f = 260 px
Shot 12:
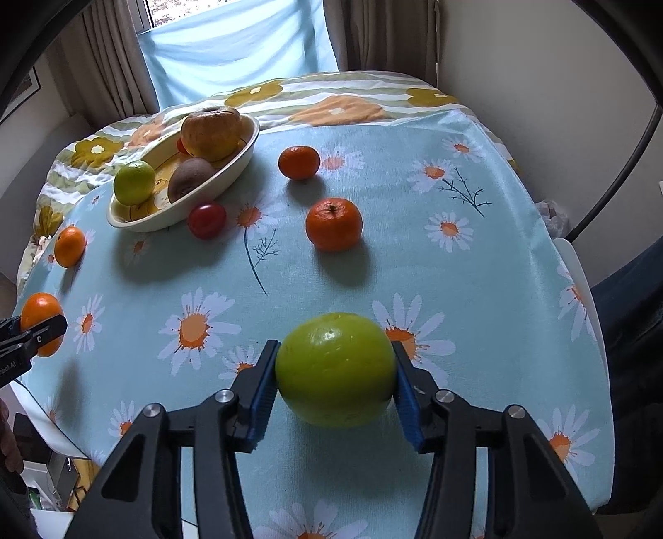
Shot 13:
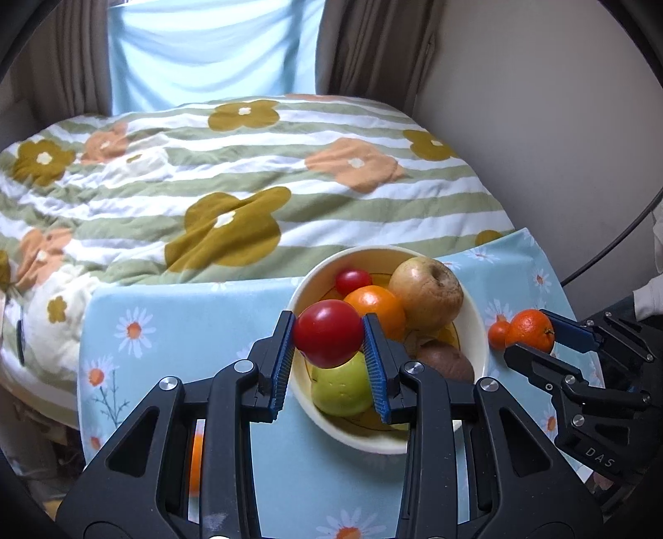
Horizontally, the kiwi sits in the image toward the right.
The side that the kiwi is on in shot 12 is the left.
